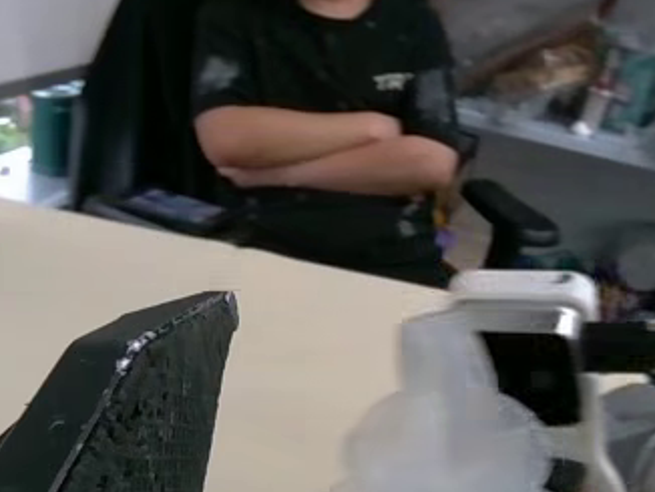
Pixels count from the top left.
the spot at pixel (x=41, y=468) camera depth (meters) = 0.065
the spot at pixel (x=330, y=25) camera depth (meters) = 1.184
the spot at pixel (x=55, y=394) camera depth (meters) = 0.073
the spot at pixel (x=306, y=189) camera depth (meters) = 1.187
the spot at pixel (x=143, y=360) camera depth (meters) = 0.078
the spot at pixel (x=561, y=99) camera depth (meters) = 1.592
